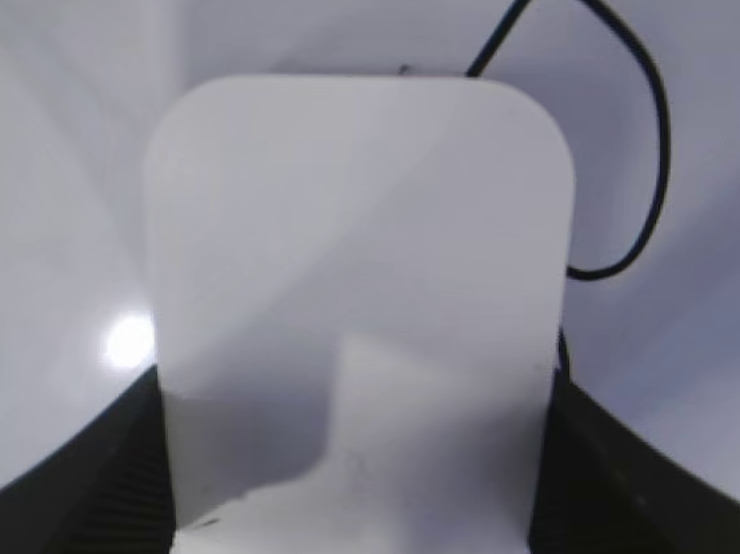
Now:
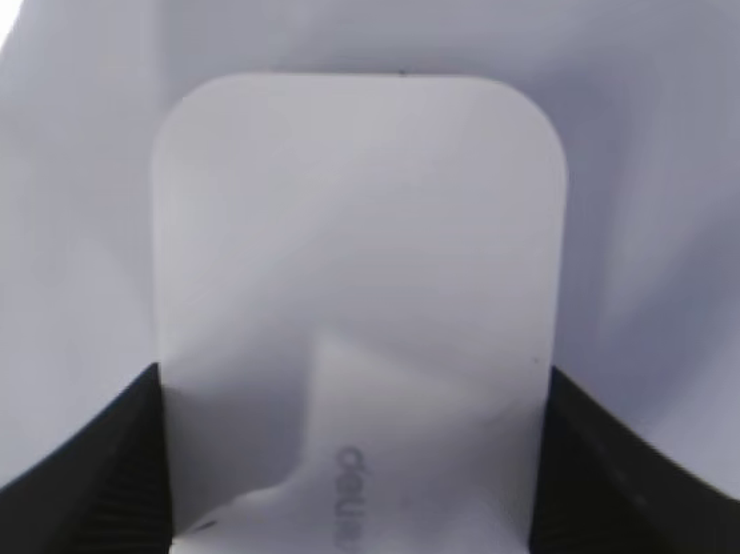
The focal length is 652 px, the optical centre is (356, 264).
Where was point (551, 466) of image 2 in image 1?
on the gripper
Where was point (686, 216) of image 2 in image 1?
out of view
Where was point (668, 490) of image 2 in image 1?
on the gripper
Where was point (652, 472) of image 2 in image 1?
on the gripper
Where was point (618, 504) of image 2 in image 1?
on the gripper
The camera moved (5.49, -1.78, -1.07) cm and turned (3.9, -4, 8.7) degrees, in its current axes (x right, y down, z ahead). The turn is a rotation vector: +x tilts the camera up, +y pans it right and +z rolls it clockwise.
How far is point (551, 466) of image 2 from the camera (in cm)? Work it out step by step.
Match in image 1: it moves with the camera, so can't triangulate
Depth by eye: about 10.0 cm
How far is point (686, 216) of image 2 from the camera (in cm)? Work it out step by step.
Match in image 1: out of view, so can't triangulate
Depth by eye: about 11.8 cm
